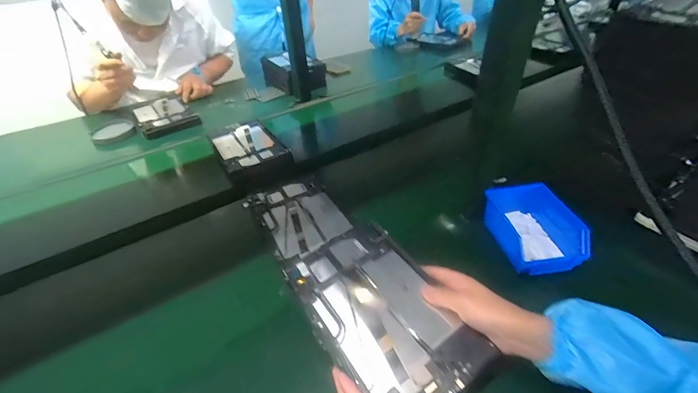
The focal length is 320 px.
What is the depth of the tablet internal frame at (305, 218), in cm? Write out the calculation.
Endpoints: (277, 186), (319, 248)
Physical span ≈ 14.7 cm
Apparent span = √((319 − 277)² + (248 − 186)²) = 75 px
Depth = focal length × physical span ÷ apparent span = 320 × 14.7 ÷ 75 = 62.7 cm
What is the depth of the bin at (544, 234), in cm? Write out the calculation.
Endpoints: (488, 229), (589, 229)
Physical span ≈ 16.4 cm
Apparent span = 589 − 488 = 101 px
Depth = focal length × physical span ÷ apparent span = 320 × 16.4 ÷ 101 = 52.0 cm
